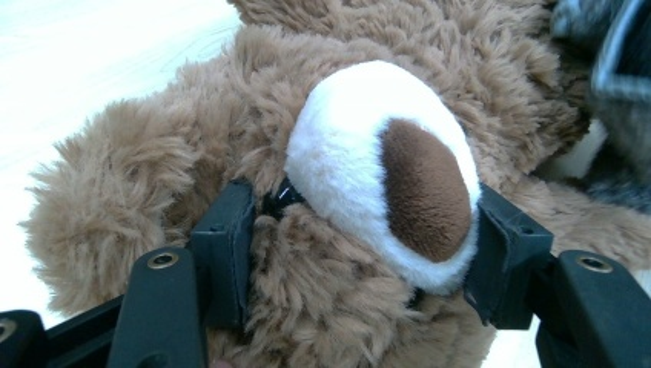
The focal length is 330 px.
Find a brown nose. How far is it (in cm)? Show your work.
Location: (430, 218)
Endpoints: (418, 127), (435, 261)
Size in pixels = √((435 - 418)² + (261 - 127)²) = 135 px
Physical size ≈ 3.3 cm
Distance = focal length · physical size / size in pixels = 330 · 3.3 / 135 = 8.1 cm
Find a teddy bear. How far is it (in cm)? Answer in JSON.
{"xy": [188, 138], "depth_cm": 9.2}
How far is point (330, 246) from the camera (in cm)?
8.2
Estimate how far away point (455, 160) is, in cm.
8.4
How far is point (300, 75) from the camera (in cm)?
10.1
